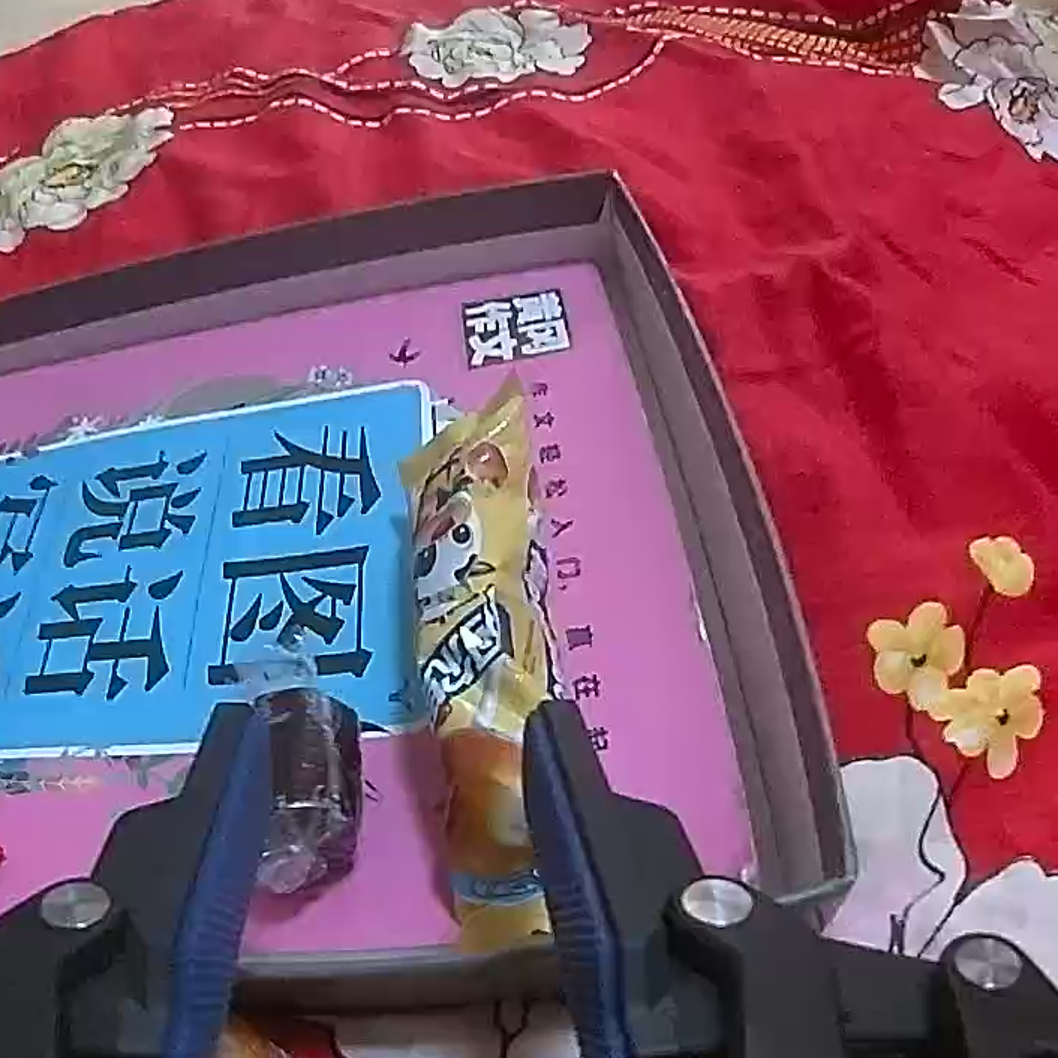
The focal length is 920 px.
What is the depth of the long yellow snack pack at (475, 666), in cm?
17.1
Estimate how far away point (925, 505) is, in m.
0.193
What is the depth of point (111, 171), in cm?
41.2
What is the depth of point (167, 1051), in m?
0.065
